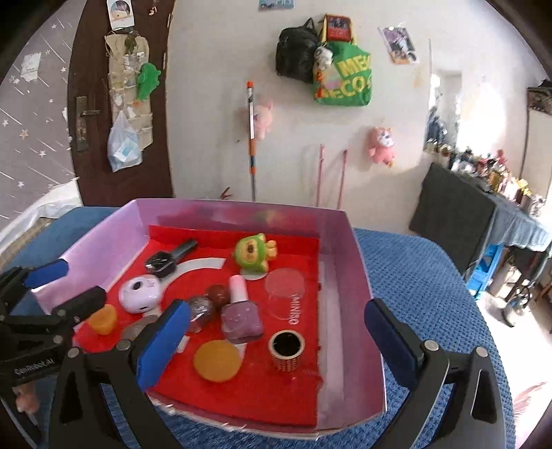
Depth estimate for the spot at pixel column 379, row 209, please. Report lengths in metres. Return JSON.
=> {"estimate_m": 1.34}
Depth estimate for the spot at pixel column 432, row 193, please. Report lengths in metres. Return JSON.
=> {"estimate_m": 1.08}
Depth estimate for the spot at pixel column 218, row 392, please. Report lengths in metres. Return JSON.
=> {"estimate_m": 0.13}
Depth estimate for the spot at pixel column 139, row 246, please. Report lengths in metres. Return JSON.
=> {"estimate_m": 0.28}
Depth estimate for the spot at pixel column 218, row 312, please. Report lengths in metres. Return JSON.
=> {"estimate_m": 0.20}
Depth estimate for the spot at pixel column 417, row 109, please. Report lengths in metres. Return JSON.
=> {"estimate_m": 0.93}
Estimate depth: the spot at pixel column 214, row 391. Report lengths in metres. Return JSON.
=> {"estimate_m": 0.13}
